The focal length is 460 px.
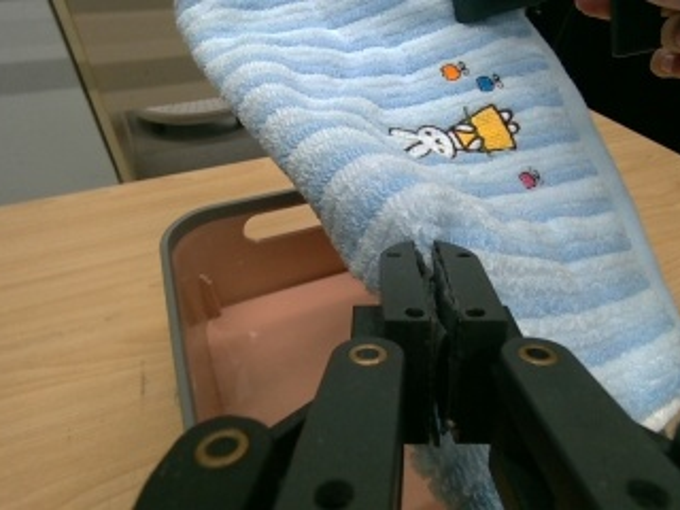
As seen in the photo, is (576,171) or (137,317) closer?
(576,171)

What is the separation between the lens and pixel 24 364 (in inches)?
13.27

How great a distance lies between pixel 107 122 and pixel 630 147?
51.17 inches

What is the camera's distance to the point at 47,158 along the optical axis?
51.32 inches

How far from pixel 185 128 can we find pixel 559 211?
1.960 meters

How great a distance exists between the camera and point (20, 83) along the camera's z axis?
1186 mm

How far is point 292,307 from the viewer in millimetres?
367

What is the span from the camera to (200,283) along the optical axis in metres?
0.341

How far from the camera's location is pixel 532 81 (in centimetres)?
19.5

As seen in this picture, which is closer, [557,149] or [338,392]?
[338,392]

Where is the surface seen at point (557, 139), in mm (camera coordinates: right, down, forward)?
(91, -49, 186)

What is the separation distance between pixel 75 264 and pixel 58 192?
3.656 feet

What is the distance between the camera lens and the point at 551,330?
0.477 feet

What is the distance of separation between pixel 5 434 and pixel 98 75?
48.08 inches

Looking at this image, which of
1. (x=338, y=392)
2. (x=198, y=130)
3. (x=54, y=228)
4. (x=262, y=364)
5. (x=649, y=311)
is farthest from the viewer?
(x=198, y=130)

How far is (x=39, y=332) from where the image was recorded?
0.360 m

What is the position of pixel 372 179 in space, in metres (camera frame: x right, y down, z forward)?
(0.010, -0.022, 0.131)
